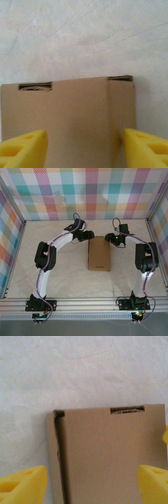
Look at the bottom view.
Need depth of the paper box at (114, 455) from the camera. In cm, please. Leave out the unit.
15.2
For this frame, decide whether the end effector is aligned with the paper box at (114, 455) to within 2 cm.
no
